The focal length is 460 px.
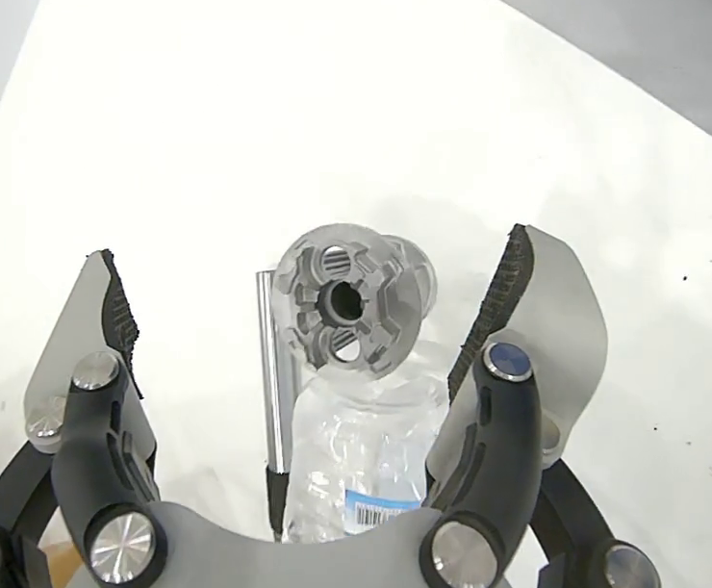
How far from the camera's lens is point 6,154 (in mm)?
327

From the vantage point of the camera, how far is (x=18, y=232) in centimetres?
33.4

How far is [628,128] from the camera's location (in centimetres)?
17.4

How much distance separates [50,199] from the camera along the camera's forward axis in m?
0.31

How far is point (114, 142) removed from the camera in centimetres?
27.8

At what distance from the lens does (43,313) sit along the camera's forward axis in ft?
1.09

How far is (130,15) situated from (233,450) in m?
0.28

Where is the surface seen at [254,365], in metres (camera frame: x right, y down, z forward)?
(-0.060, 0.041, 0.261)

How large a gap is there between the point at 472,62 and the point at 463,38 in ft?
0.04

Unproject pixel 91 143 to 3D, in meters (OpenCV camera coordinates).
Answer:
(-0.182, -0.100, 0.287)

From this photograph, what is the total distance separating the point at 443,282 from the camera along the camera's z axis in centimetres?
21.2

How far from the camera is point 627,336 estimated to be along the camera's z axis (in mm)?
189

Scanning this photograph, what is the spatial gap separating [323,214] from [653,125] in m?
0.14

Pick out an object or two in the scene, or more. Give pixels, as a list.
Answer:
- bottle (357,456)
